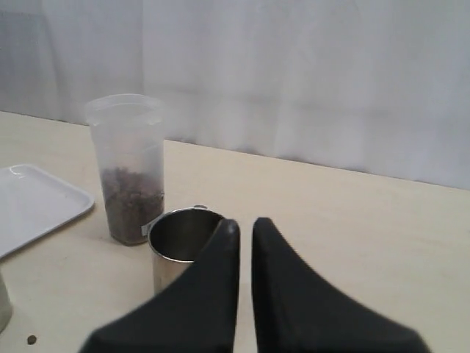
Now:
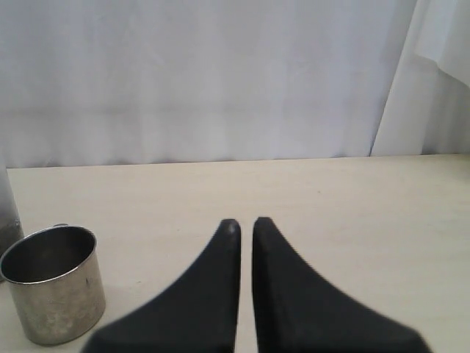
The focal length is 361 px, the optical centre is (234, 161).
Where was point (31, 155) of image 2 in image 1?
[174, 129]
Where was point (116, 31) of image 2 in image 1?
[276, 22]
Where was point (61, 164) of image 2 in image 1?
[196, 142]
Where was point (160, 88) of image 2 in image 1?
[306, 85]
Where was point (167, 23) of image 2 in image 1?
[330, 19]
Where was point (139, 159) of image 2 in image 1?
[268, 152]
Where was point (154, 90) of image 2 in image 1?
[300, 85]
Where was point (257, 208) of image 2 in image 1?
[389, 233]
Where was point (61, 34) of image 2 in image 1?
[224, 20]
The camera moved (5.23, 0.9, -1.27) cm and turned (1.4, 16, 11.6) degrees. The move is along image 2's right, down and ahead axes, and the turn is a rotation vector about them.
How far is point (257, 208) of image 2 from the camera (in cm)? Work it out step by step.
Same point in image 1: (389, 233)
Lens distortion: small
Without the rotation = (389, 233) rotated by (-1.4, -16, -11.6) degrees = (292, 216)
Disparity in x = 292 - 257 = 35 px
Pixels from centre = 292 - 234 = 58 px
Depth = (focal length * move right - pixels from centre * move ahead) / disparity = (361 * 5.23 - 58 * (-1.27)) / 35 = (1888.03 - (-73.66)) / 35 = 1961.69 / 35 = 56.0 cm
